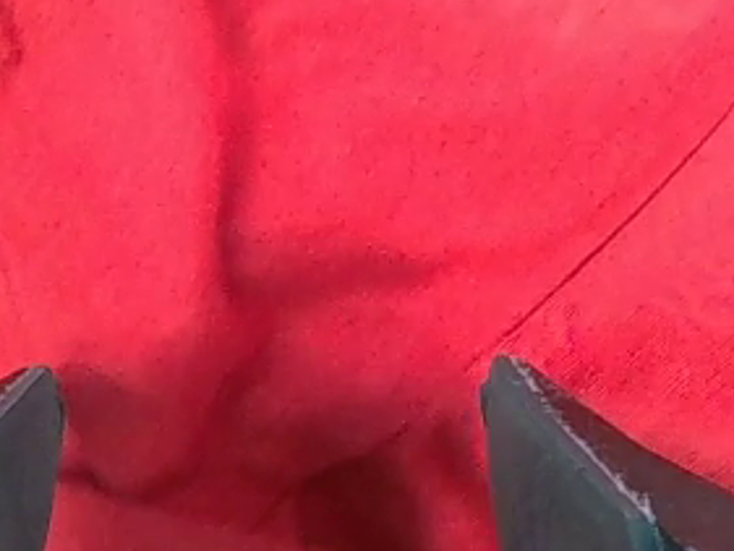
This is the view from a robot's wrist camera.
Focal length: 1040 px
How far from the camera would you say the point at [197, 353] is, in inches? The camera is 6.3 inches from the point at [197, 353].
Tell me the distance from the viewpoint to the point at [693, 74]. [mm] 169 millimetres from the camera.
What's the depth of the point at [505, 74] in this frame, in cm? Approximately 16.2 centimetres.
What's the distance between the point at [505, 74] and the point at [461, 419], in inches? Around 2.2 inches.
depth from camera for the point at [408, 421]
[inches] Around 6.8 inches.
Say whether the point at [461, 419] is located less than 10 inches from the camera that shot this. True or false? true
